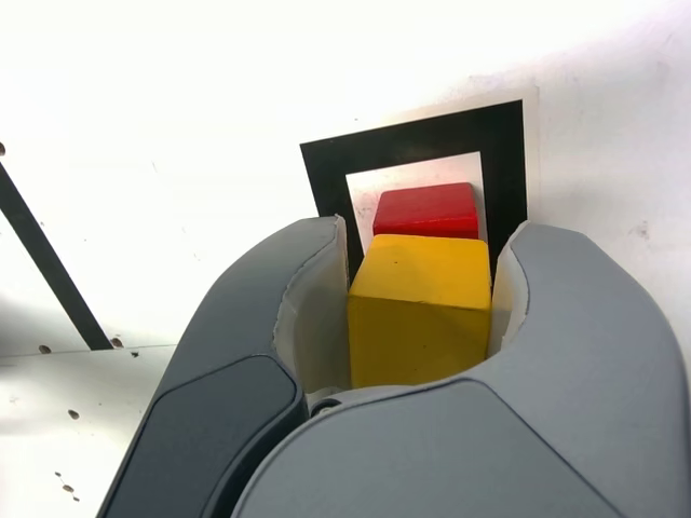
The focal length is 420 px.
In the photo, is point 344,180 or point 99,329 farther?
point 99,329

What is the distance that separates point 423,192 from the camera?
18.9 centimetres

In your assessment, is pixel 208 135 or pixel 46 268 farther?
pixel 46 268

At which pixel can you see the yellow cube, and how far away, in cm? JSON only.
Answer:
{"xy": [416, 313], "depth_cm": 12.1}

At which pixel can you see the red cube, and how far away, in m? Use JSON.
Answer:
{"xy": [427, 208], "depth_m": 0.171}

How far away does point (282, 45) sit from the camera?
0.18 meters

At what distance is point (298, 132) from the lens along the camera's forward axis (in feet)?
0.64

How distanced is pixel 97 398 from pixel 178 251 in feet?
0.54

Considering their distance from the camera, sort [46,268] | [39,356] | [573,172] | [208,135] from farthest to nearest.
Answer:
[39,356] → [46,268] → [208,135] → [573,172]

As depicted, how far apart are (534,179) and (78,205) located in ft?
0.79

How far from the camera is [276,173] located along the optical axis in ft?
0.68

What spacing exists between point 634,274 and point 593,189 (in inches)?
1.96

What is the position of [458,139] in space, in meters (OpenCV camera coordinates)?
(0.051, -0.052, 0.183)

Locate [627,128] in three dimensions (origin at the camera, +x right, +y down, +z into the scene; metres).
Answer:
(0.116, -0.053, 0.169)

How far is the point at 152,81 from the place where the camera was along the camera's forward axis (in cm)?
19.5

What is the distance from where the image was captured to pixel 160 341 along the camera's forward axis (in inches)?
10.89

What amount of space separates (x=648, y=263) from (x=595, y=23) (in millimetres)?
109

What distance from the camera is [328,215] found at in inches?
8.32

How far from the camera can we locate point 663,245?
0.618ft
